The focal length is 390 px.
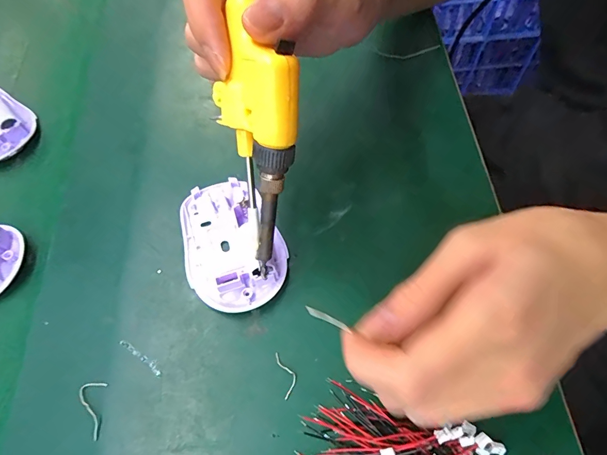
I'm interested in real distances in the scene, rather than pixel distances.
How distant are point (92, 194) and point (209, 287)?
0.125 meters

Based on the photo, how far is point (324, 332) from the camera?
0.749 feet

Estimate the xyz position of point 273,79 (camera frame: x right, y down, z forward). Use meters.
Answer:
(-0.012, -0.061, 0.171)

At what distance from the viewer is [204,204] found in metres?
0.272

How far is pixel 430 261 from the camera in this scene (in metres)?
0.176

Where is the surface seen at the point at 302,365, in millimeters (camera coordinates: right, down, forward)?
(0, 80, 218)

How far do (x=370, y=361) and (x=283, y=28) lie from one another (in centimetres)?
13.9

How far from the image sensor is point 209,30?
173mm

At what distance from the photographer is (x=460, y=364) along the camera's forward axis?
12.9 centimetres

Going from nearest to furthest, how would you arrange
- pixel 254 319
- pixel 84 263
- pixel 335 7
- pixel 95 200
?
1. pixel 335 7
2. pixel 254 319
3. pixel 84 263
4. pixel 95 200

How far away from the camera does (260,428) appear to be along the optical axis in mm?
203

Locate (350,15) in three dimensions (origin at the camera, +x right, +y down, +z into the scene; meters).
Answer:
(0.023, -0.100, 0.196)

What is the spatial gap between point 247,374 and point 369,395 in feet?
0.227

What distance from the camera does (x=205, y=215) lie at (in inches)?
10.58

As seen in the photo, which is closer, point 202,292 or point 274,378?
point 274,378

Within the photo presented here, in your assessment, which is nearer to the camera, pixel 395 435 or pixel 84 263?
pixel 395 435

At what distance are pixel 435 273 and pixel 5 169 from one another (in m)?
0.317

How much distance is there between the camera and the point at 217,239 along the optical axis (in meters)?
0.260

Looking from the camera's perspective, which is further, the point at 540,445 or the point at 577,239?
the point at 540,445

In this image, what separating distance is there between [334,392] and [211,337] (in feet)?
0.260

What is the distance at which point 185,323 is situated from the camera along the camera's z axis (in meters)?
0.236

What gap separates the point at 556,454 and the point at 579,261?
0.114 metres

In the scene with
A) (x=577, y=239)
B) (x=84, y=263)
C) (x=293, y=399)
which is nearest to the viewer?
(x=577, y=239)
